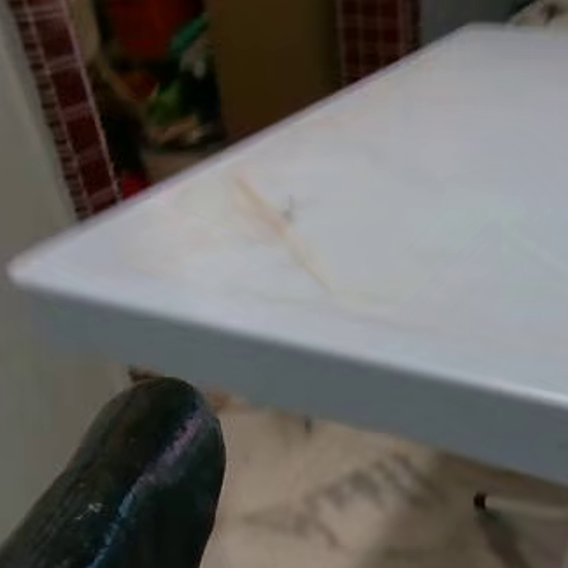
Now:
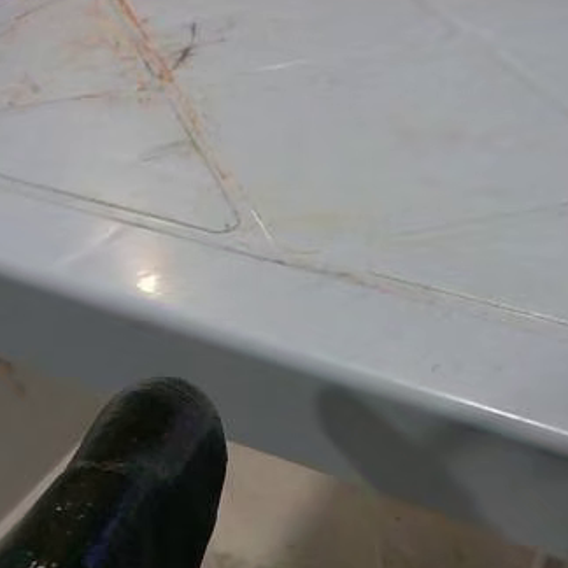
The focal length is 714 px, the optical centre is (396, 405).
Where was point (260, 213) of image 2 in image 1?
[342, 294]
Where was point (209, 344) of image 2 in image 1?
[320, 353]
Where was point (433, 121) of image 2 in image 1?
[440, 249]
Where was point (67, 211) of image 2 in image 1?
[233, 295]
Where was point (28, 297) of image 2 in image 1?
[215, 336]
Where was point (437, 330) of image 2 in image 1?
[440, 344]
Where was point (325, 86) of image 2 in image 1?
[375, 231]
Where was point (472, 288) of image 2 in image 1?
[459, 326]
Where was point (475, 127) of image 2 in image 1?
[464, 251]
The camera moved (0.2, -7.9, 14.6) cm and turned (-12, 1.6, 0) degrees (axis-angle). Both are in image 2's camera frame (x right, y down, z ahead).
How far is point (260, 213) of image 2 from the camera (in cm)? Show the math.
Same point in image 1: (342, 294)
Lens distortion: small
With the camera's turn undone = (342, 294) rotated by (12, -1.6, 0) degrees = (318, 133)
Parallax in y = 133 - 213 = -80 px
Pixels from centre = 133 - 405 = -272 px
Depth = (focal length * move down - pixels from centre * move ahead) / parallax = (714 * (-7.9) - (-272) * 14.6) / (-80) = (-5640.6 - (-3971.2)) / (-80) = -1669.4 / (-80) = 20.9 cm
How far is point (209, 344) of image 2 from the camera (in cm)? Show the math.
Same point in image 1: (320, 353)
Lens distortion: small
With the camera's turn undone = (320, 353) rotated by (12, -1.6, 0) degrees = (296, 198)
Parallax in y = 198 - 344 = -146 px
Pixels from centre = 198 - 405 = -207 px
Depth = (focal length * move down - pixels from centre * move ahead) / parallax = (714 * (-7.9) - (-207) * 14.6) / (-146) = (-5640.6 - (-3022.2)) / (-146) = -2618.4 / (-146) = 17.9 cm
